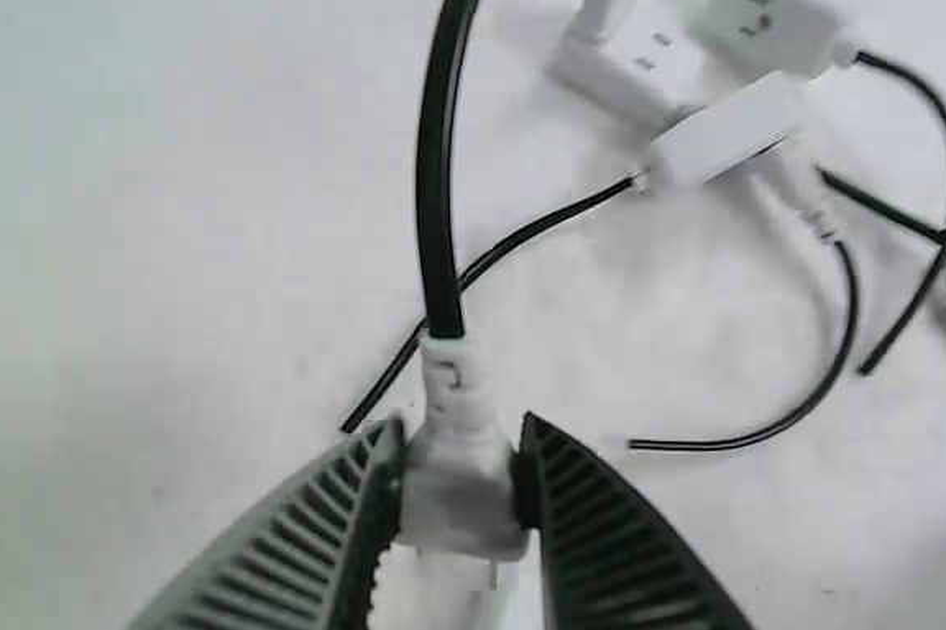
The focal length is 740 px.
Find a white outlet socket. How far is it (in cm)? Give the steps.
Pixel: (728, 132)
Edges: (652, 175), (800, 94)
Apparent size = √((800 - 652)² + (175 - 94)²) = 169 px
Actual size ≈ 5.2 cm
Distance from the camera = focal length × actual size / apparent size = 740 × 5.2 / 169 = 22.8 cm
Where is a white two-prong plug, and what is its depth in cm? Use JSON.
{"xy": [462, 474], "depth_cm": 11.8}
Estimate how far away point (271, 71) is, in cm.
23.9
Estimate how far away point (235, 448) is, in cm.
21.9
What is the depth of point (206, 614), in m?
0.09
